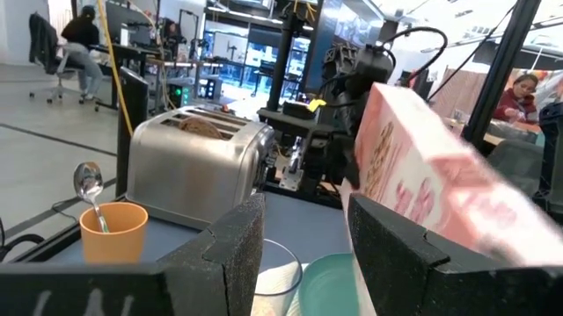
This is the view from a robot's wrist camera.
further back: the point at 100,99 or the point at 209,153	the point at 100,99
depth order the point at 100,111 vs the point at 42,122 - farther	the point at 100,111
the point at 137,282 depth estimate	0.03 metres
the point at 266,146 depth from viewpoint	0.64 metres
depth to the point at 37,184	2.27 metres
